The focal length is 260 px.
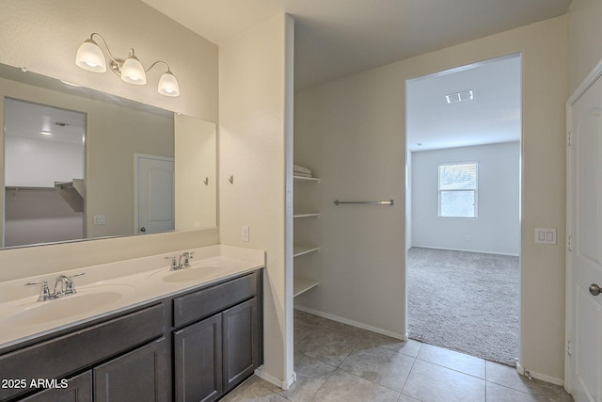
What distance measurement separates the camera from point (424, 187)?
23.1 feet

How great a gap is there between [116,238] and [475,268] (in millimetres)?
5710

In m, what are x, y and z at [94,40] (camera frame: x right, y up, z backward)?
(-1.21, 0.94, -1.52)

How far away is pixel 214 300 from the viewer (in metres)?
1.61

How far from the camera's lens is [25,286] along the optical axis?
129 cm

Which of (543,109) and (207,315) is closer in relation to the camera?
(207,315)

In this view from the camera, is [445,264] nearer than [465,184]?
Yes

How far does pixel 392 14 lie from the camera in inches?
72.2

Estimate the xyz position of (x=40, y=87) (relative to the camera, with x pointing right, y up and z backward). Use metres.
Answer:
(-1.41, 0.62, -1.40)

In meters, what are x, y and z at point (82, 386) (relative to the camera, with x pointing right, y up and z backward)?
(-0.90, -0.77, -1.07)

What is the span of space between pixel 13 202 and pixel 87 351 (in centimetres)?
88

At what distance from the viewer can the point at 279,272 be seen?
74.2 inches

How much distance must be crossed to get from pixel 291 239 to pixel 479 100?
3356 millimetres

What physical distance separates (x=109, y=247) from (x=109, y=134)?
0.72 meters

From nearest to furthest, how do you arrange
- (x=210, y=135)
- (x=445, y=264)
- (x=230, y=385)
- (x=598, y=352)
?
(x=598, y=352)
(x=230, y=385)
(x=210, y=135)
(x=445, y=264)

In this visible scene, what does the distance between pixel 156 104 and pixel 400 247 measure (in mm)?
2376

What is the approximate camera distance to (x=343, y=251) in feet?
9.27

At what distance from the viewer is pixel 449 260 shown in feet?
18.6

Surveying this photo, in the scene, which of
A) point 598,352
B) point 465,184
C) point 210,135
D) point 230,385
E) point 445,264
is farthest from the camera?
point 465,184

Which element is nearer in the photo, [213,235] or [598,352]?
[598,352]

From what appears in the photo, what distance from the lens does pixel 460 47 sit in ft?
7.20

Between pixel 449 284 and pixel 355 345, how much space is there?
2.48m

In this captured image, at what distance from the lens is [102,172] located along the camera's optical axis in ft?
5.36
